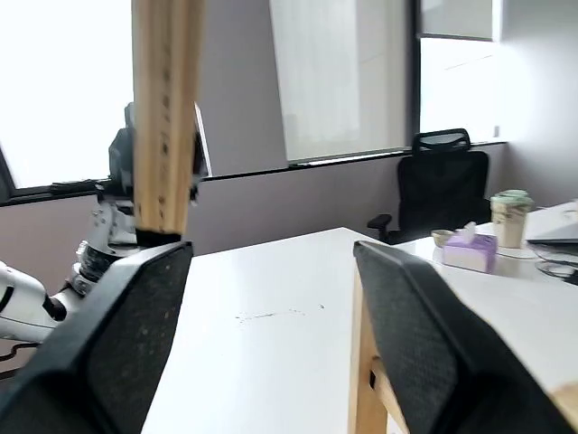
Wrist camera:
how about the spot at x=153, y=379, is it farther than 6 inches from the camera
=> no
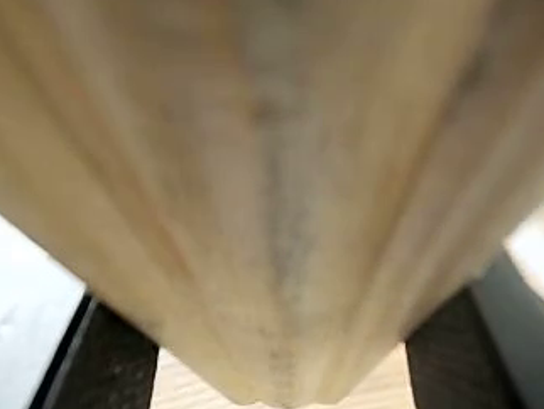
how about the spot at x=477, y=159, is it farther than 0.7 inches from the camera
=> yes
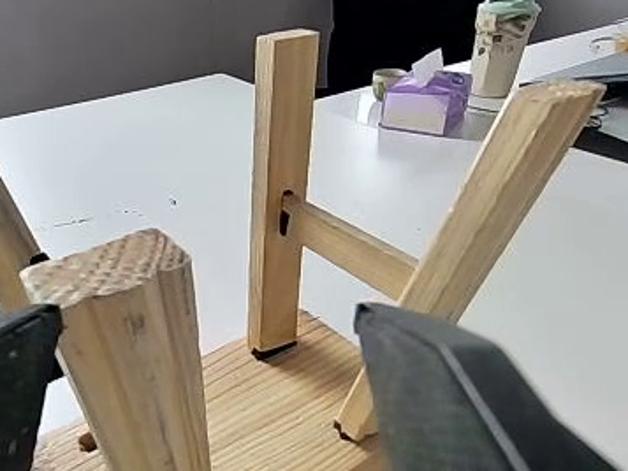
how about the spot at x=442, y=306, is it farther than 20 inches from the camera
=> no
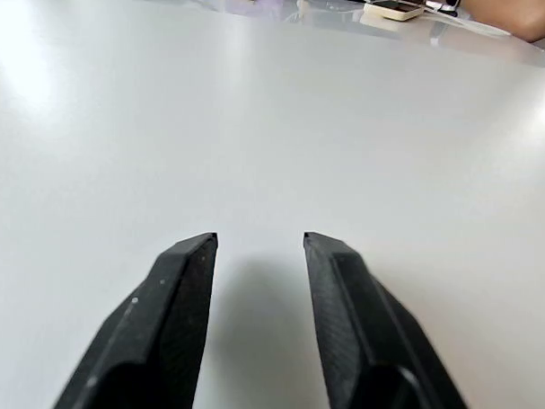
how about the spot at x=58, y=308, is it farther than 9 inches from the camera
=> no
